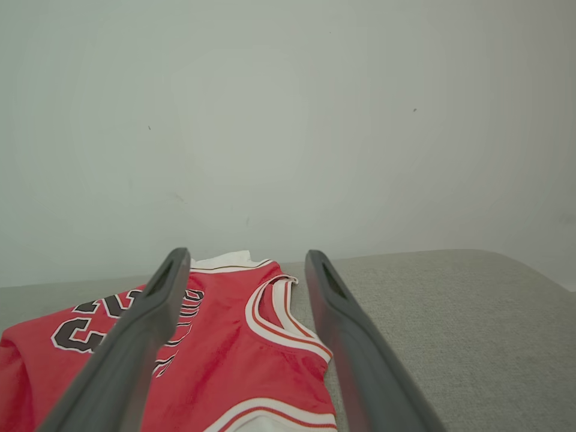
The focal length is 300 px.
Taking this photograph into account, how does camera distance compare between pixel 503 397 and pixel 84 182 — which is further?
pixel 84 182

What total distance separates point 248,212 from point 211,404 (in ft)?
1.63

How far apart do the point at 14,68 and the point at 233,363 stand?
781 mm

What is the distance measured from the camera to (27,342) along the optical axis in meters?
0.26

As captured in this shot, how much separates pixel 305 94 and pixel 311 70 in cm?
4.6

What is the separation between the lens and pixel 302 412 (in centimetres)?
20.8

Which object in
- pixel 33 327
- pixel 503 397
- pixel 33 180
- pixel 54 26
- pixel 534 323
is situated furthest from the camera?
pixel 33 180

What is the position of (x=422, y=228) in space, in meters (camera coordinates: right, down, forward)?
(0.302, 0.029, 0.713)

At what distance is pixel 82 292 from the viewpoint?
41.5 centimetres

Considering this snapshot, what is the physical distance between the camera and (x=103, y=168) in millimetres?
642

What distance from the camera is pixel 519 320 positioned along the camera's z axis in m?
0.32

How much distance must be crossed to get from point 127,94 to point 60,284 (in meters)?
0.41

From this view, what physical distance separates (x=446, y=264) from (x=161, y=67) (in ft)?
2.05

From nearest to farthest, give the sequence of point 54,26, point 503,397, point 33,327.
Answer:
point 503,397, point 33,327, point 54,26

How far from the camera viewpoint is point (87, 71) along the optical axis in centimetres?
57.2

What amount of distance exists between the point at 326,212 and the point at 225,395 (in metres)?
0.51

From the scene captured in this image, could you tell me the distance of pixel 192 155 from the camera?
638 millimetres

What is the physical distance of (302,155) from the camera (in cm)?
64.5

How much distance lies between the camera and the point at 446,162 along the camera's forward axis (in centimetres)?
65.9

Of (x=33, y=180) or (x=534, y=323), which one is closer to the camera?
(x=534, y=323)

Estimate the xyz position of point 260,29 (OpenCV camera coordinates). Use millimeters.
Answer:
(-53, -362, 564)

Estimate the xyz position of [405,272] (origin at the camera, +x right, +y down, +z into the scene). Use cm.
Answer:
(15.5, 7.6, 41.6)

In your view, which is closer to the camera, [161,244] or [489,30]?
[489,30]
